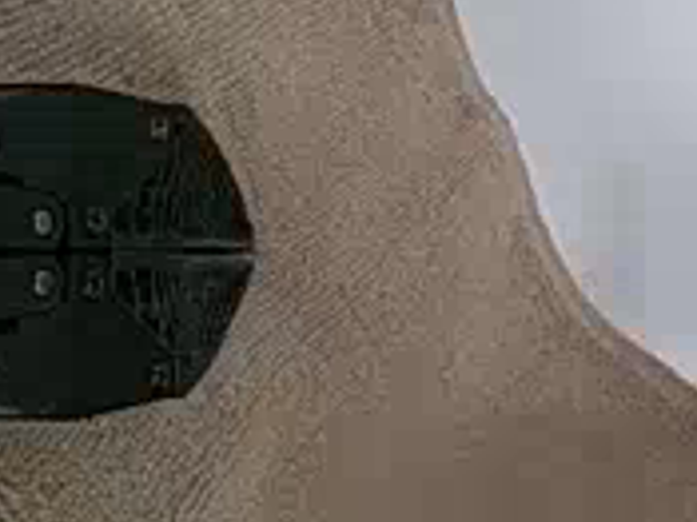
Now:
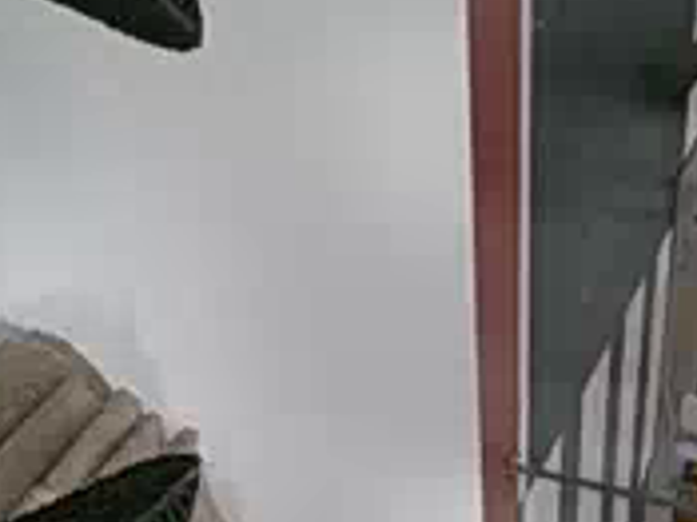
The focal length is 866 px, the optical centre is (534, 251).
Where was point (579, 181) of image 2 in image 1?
out of view
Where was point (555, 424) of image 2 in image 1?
out of view
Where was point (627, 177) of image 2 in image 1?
out of view
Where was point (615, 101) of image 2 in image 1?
out of view
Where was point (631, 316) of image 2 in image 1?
out of view
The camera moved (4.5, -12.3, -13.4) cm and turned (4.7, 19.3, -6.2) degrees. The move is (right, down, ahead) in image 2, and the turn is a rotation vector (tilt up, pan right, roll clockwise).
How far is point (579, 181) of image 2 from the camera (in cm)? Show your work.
Match in image 1: out of view, so can't triangulate
Depth ≈ 410.1 cm
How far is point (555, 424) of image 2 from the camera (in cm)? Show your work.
Match in image 1: out of view, so can't triangulate
Depth ≈ 435.9 cm
